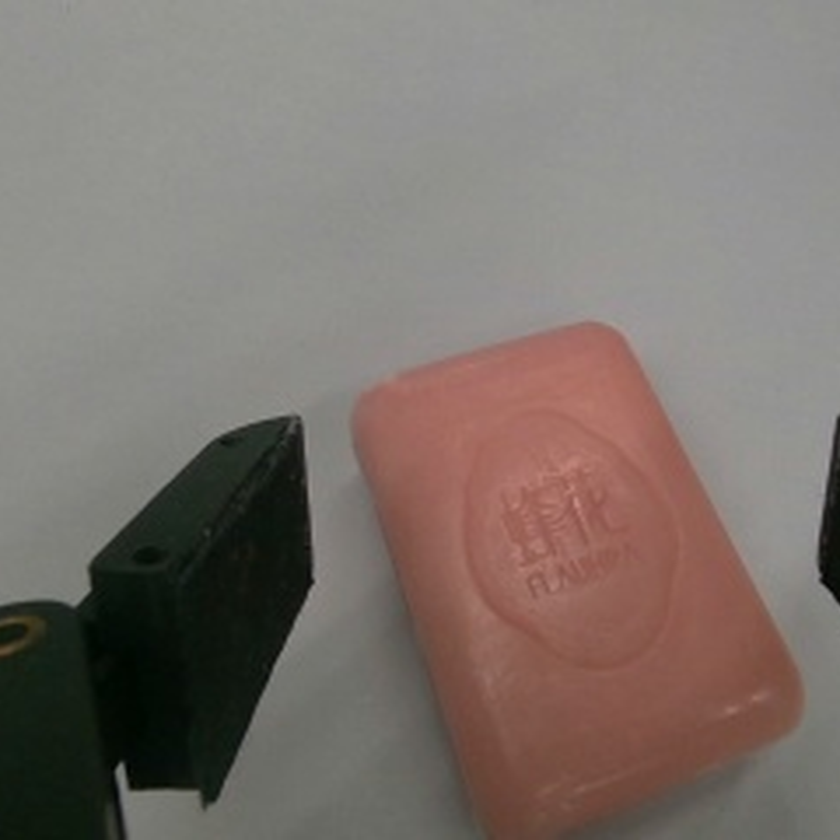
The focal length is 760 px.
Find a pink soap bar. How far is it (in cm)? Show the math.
Pixel: (614, 670)
Opposite edges: (493, 349), (654, 793)
Span in the image = sqrt((654 - 493)^2 + (793 - 349)^2) = 472 px
True span: about 7.4 cm
Depth = focal length * true span / span in the image = 760 * 7.4 / 472 = 11.9 cm
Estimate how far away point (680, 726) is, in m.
0.108
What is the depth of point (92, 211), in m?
0.178
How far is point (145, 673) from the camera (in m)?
0.067
